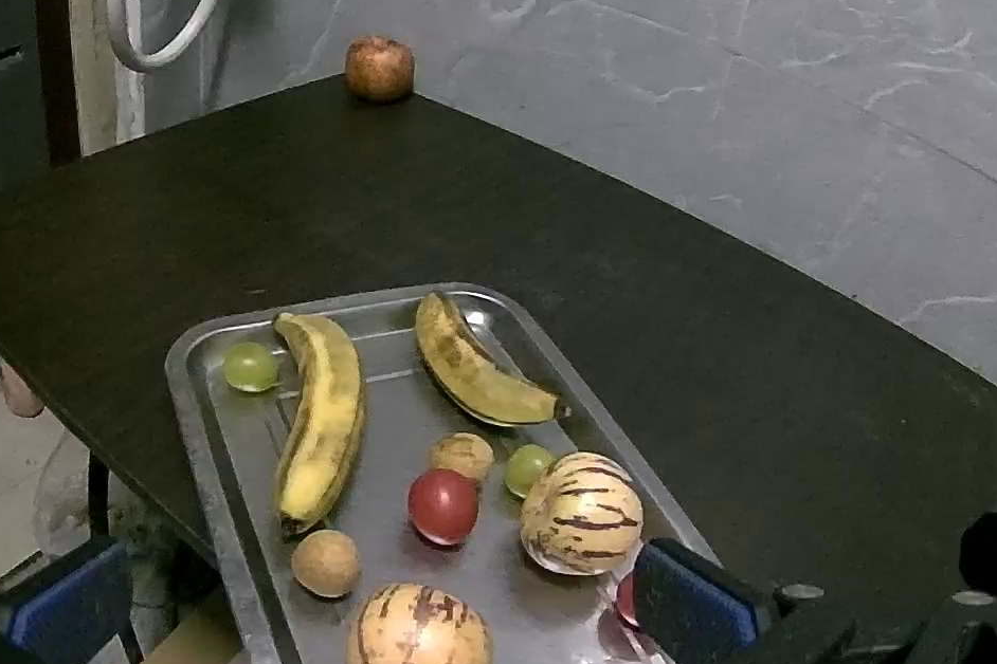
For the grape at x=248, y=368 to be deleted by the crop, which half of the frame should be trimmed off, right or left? left
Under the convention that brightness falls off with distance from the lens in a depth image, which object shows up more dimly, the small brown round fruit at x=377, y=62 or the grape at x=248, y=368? the small brown round fruit
